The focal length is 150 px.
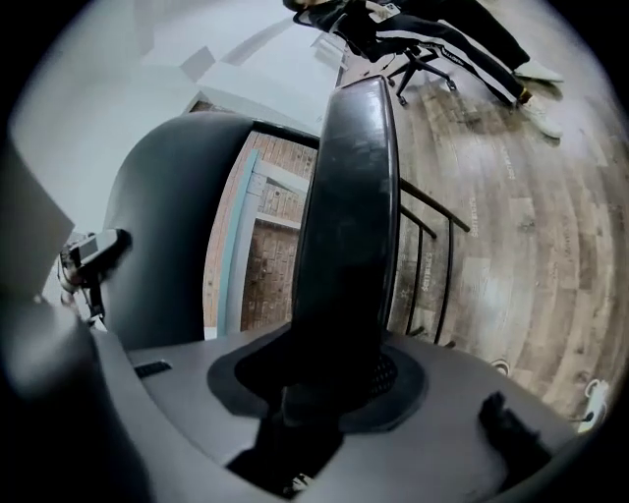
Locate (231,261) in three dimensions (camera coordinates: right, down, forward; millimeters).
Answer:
(-258, 32, 416)

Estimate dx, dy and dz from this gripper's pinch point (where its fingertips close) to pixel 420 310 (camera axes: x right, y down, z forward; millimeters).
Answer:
(478, 219, 463)

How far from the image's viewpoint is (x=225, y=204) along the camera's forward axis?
107.4cm

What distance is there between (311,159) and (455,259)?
1559mm

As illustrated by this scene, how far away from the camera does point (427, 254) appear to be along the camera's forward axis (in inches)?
24.15

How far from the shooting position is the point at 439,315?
0.492 meters

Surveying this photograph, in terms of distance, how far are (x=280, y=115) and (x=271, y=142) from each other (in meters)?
0.285

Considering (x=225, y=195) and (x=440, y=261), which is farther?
(x=225, y=195)

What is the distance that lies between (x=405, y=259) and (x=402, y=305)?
0.230 meters

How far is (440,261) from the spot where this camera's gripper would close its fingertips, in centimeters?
70.7

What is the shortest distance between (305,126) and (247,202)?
135.6 centimetres

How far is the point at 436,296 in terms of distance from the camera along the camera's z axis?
1.720 feet

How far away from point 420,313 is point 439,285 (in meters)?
0.156

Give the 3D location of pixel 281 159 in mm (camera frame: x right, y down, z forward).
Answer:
(-340, -895, 1300)

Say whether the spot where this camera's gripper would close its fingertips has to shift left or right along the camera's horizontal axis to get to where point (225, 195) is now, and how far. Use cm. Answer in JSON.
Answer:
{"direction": "left", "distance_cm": 73.7}

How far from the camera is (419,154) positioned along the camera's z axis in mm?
689

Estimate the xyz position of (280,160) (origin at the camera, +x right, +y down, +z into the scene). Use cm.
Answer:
(-34.8, -88.1, 129.5)

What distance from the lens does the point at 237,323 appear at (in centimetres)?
43.9

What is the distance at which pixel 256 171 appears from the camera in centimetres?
43.5

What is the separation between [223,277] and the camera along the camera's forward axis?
40.7 cm

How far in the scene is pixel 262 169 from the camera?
0.449 meters

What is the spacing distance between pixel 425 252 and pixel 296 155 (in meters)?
1.447

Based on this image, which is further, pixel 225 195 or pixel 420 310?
pixel 225 195
